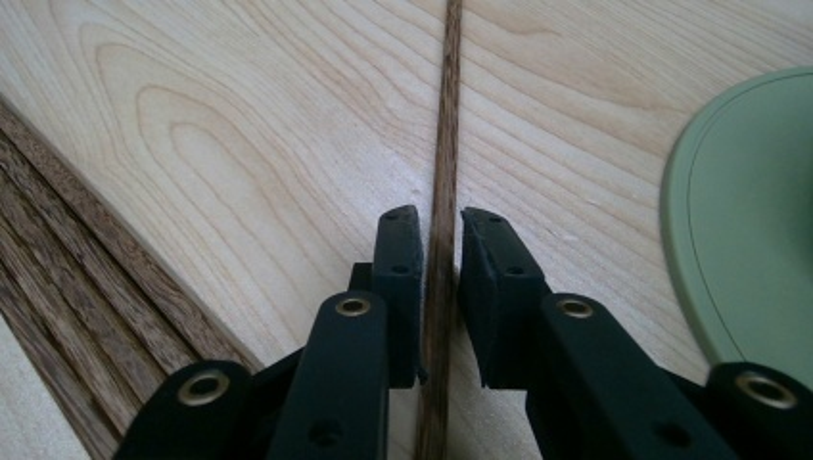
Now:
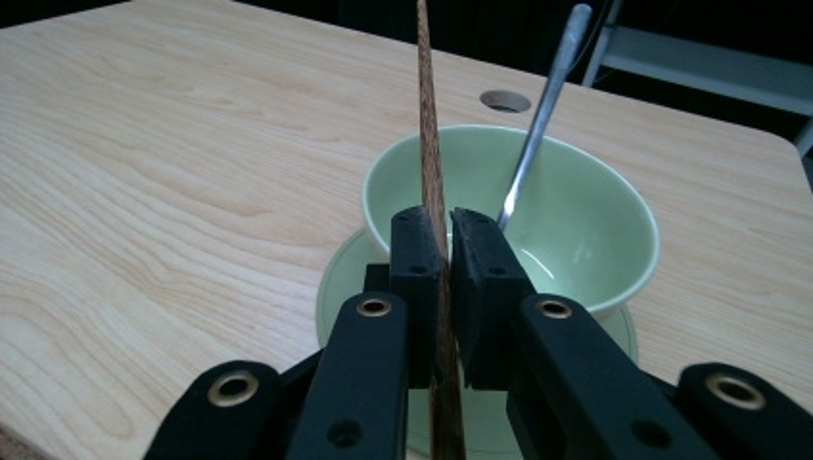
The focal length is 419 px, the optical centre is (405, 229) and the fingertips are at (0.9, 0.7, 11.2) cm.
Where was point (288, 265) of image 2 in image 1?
[599, 133]
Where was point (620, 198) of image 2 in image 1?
out of view
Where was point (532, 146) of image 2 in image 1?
out of view
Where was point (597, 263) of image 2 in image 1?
out of view
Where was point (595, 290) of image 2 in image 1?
out of view
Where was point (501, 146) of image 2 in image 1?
out of view
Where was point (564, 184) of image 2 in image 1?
out of view
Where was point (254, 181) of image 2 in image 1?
out of view
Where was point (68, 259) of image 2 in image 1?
[260, 55]
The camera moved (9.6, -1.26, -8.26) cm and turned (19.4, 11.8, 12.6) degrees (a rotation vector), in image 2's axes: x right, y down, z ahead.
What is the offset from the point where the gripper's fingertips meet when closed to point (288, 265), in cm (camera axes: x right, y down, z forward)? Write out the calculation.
In image 1: (599, 133)
Lens distortion: small
With the camera's turn undone = (599, 133) rotated by (-19.4, -11.8, -12.6) degrees = (490, 250)
Disparity in x = 490 - 288 = 202 px
Pixels from centre = 490 - 405 = 85 px
Depth = (focal length × move right - pixels from centre × move ahead) / disparity = (419 × 9.6 - 85 × (-8.26)) / 202 = (4022.4 - (-702.1)) / 202 = 4724.5 / 202 = 23.4 cm
Right of the camera = (x - centre x) × depth / focal length = (288 - 405) × 23.4 / 419 = -6.5 cm
Down from the camera = (y - centre y) × depth / focal length = (265 - 229) × 23.4 / 419 = 2.0 cm
From the fingertips = (right, down, depth) - fingertips = (-6.5, 2.0, 23.4) - (0.9, 0.7, 11.2) = (-7.4, 1.3, 12.2) cm
Between the fingers? no
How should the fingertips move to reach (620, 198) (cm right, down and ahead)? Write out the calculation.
In image 1: out of view, so can't triangulate
Estimated depth ≈ 18.7 cm
Right of the camera = (x - centre x) × depth / focal length = (620 - 405) × 18.7 / 419 = 9.6 cm
Down from the camera = (y - centre y) × depth / focal length = (198 - 229) × 18.7 / 419 = -1.4 cm
From the fingertips = (right, down, depth) - fingertips = (9.6, -1.4, 18.7) - (0.9, 0.7, 11.2) = (8.7, -2.1, 7.5) cm
Between the fingers? no
